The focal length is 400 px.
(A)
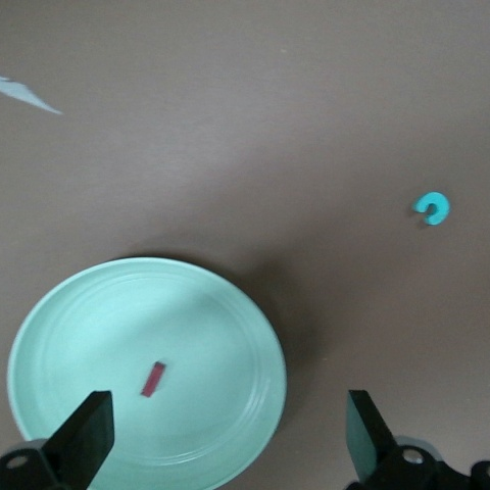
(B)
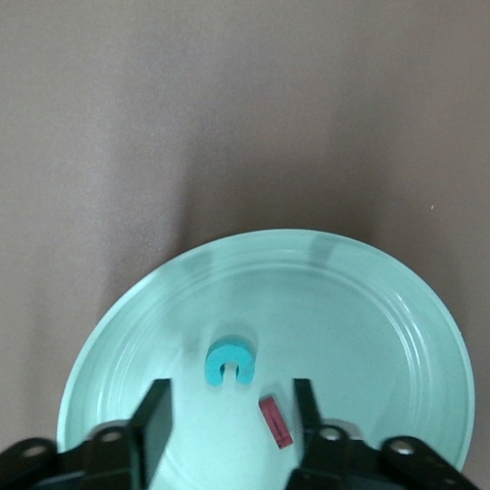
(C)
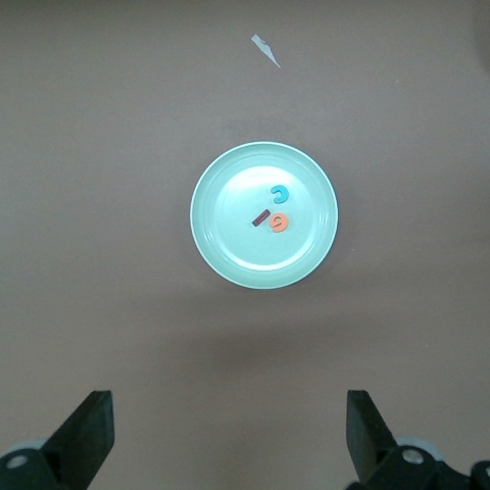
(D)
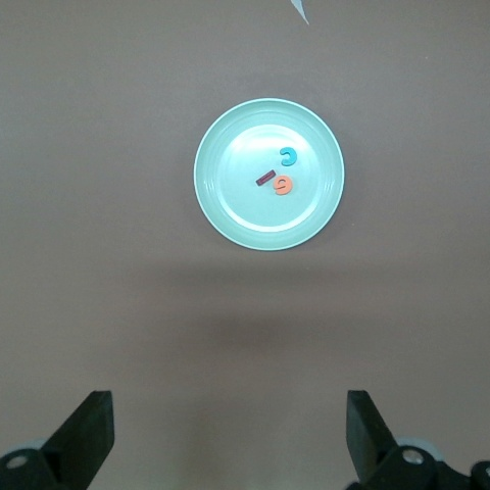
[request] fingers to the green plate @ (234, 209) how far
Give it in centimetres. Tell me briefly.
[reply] Approximately 39.9cm.
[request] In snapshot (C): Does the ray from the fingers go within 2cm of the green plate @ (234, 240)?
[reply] No.
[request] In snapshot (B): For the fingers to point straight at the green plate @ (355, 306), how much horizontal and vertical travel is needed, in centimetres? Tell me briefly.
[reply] It needs 5.9cm right and 3.1cm up.
